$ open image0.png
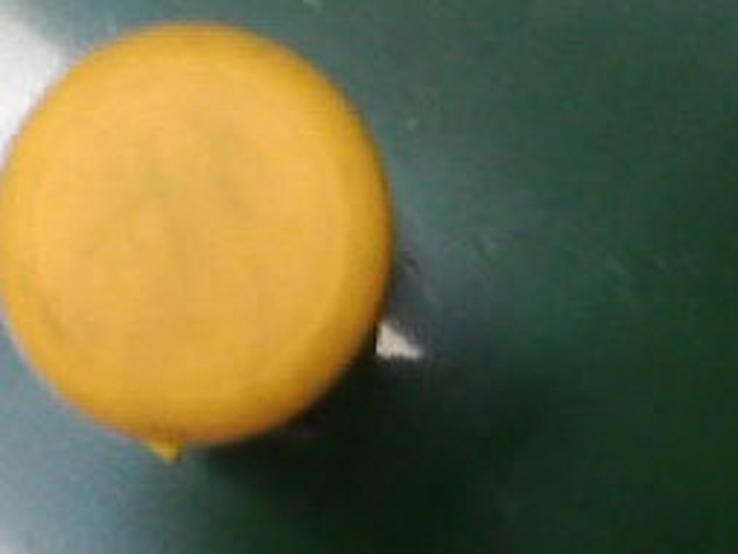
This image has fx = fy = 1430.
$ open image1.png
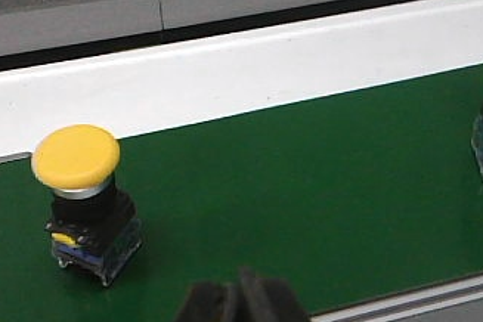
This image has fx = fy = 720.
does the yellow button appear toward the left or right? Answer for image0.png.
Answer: Left.
